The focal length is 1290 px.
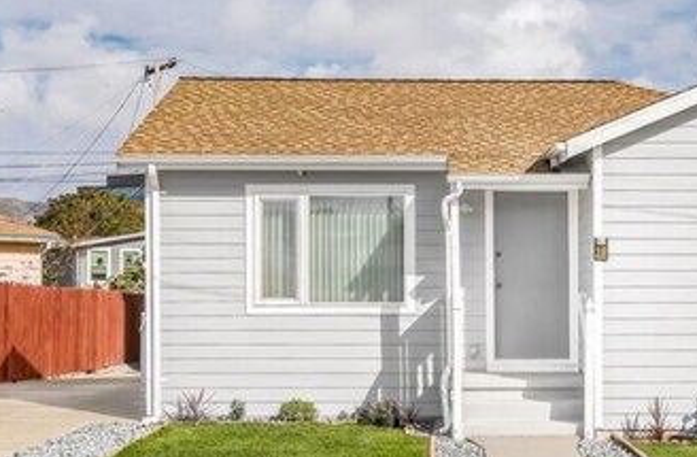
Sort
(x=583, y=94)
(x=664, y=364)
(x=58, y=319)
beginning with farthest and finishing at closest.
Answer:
1. (x=58, y=319)
2. (x=583, y=94)
3. (x=664, y=364)

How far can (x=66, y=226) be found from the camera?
59907 millimetres

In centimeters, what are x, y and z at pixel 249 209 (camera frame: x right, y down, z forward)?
(-116, -23, 1534)

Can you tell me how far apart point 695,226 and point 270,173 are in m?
4.95

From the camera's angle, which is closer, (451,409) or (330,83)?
(451,409)

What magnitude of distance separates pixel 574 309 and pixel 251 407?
13.0 feet

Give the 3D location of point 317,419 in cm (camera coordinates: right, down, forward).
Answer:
(-35, 222, 1508)

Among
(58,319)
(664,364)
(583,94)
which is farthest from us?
(58,319)

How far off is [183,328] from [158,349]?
0.38 metres

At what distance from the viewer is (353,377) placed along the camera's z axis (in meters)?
15.2

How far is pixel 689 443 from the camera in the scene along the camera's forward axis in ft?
43.8

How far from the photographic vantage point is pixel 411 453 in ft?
41.4

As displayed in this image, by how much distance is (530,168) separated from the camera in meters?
15.1

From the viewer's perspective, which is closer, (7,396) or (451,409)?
(451,409)

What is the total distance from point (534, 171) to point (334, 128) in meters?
2.67

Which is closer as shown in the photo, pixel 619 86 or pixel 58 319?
pixel 619 86

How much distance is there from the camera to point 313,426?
1438cm

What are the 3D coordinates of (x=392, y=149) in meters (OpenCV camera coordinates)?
(0.52, -0.93, 15.36)

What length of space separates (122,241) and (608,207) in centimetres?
2898

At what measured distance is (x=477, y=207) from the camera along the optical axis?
15348mm

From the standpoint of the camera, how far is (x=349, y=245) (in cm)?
1538

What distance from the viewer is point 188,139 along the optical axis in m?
15.6

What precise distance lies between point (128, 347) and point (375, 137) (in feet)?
58.1
